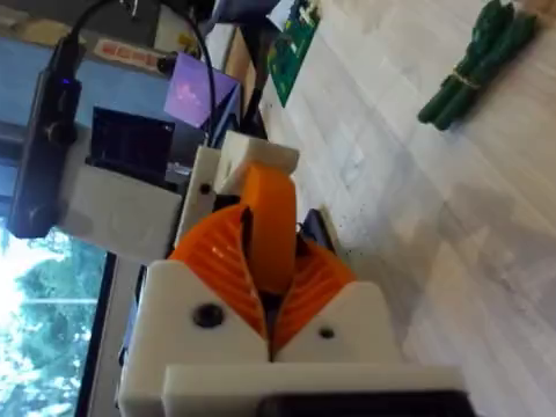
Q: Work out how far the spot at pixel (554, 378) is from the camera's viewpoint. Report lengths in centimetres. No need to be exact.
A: 23
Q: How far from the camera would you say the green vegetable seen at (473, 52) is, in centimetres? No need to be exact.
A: 30
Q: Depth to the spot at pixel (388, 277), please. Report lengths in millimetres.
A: 385
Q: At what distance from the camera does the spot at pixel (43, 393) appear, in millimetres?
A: 3066
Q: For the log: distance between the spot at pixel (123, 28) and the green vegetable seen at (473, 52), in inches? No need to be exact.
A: 204
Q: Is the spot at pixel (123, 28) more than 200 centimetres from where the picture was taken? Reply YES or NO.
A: YES.
